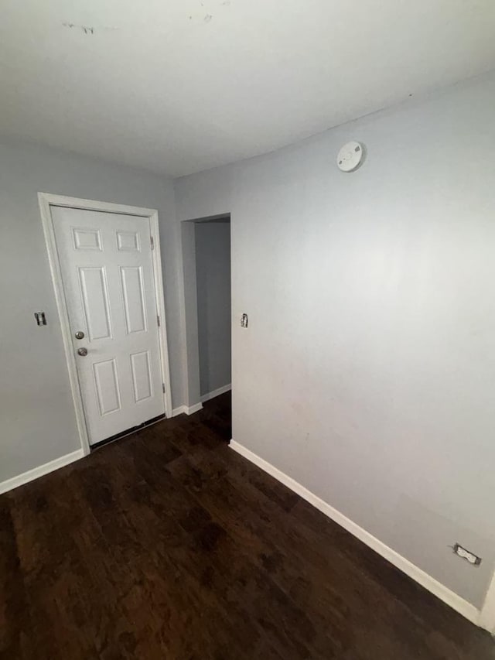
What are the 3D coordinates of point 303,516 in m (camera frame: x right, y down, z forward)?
(0.37, 1.24, 1.80)

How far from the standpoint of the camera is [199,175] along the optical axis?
7.25ft

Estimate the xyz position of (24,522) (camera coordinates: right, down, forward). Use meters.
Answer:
(-1.43, 1.23, 1.73)

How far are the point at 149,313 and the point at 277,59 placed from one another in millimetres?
2042

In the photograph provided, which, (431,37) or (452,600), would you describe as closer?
(431,37)

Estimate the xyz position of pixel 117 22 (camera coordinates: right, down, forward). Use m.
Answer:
(-0.39, -0.92, 0.81)

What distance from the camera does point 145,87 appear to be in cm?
112

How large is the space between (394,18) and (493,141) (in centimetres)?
58

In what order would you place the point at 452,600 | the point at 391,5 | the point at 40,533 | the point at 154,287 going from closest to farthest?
1. the point at 391,5
2. the point at 452,600
3. the point at 40,533
4. the point at 154,287

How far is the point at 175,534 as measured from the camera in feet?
5.45

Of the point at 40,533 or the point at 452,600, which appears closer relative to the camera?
the point at 452,600

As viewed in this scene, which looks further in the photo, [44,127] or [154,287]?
[154,287]

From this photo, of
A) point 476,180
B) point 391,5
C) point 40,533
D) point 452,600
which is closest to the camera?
point 391,5

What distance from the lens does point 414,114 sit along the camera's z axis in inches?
46.3

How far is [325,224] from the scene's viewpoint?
1533 millimetres

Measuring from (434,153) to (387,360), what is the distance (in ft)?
3.08

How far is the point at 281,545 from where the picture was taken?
1.61m

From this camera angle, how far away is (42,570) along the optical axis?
4.80 ft

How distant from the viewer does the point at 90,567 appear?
4.85ft

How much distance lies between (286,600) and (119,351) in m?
2.06

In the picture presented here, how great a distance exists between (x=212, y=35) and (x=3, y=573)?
2.60m

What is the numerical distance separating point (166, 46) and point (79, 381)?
217cm

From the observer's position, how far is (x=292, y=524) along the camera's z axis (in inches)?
68.7
